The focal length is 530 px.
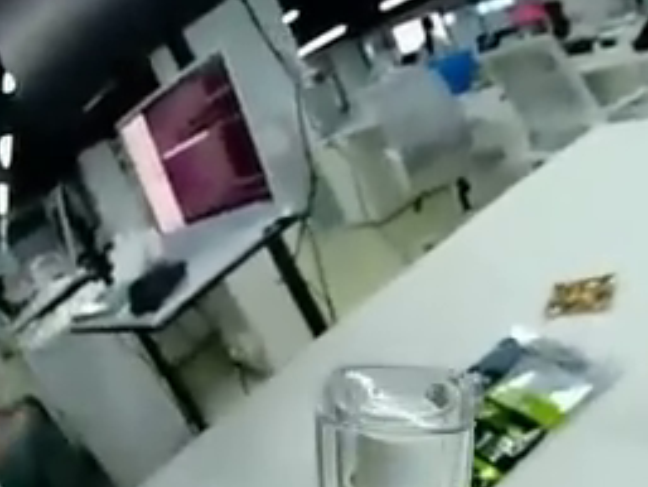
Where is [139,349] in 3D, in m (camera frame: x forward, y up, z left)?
(1.749, -0.347, 0.644)

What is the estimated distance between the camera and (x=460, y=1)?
4.849 metres

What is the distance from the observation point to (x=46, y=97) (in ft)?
2.724

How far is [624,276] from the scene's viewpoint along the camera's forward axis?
0.438 metres

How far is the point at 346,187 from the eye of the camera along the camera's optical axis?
146.39 inches

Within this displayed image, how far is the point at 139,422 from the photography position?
1.754 metres

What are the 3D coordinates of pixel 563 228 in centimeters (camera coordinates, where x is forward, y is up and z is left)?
(60.4, 2.5, -28.9)

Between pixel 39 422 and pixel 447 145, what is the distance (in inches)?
87.68

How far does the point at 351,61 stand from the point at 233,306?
3.866 m

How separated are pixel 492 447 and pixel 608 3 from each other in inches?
207.11

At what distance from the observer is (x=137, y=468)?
5.714ft

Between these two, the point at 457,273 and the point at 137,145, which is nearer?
the point at 457,273

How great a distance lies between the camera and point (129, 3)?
64.3 centimetres

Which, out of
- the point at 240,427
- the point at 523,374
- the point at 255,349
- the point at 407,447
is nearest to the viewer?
the point at 407,447

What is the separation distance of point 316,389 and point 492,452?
0.226m

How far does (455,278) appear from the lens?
23.88 inches

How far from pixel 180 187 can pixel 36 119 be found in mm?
343

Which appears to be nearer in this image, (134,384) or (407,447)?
(407,447)

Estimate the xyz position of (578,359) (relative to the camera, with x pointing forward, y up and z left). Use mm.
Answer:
(357, -83, -189)

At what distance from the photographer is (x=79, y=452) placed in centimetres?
166.5

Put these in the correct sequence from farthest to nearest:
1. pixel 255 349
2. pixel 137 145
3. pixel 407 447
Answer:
pixel 255 349 > pixel 137 145 > pixel 407 447

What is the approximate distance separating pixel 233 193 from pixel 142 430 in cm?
134.3

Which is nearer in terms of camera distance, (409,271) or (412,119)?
(409,271)
